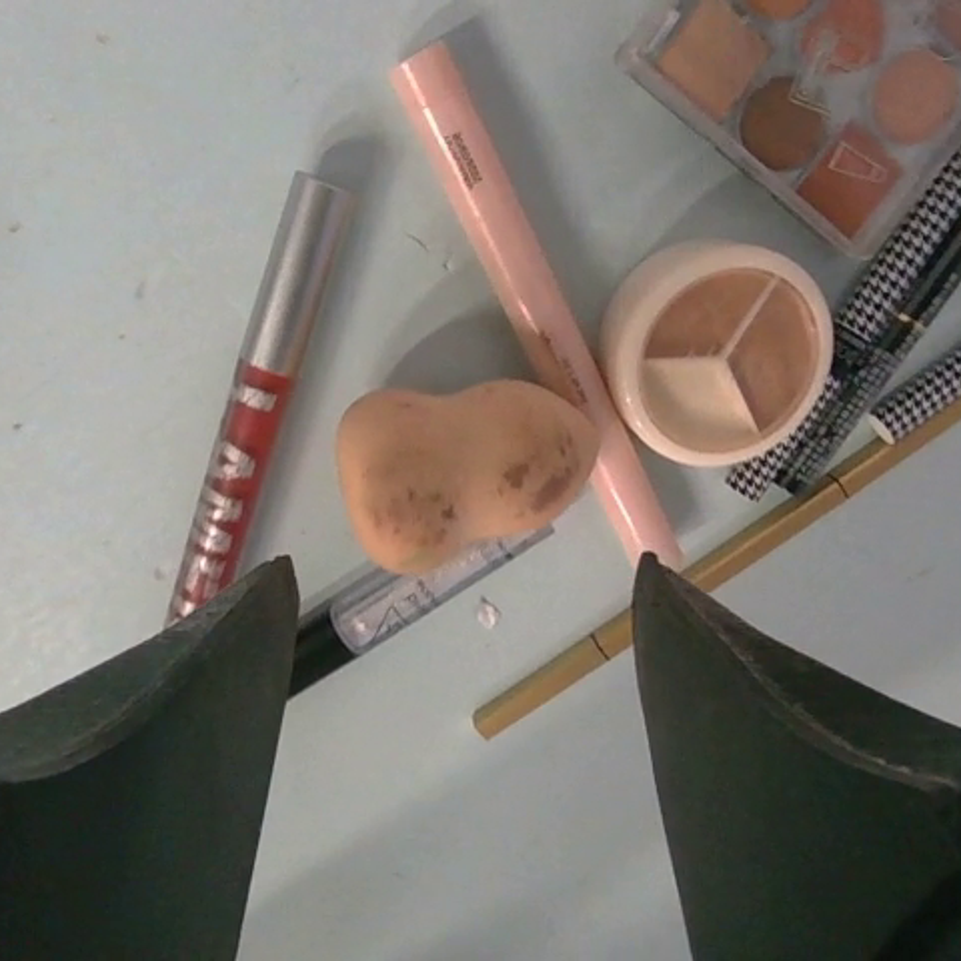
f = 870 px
1. Which side of the frame, right or left, holds the round compact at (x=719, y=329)?
[a] right
[b] left
a
2. Sliding the camera sideways to get the round compact out of the shot quickest, which way should it move, right or left?
[a] left
[b] right
a
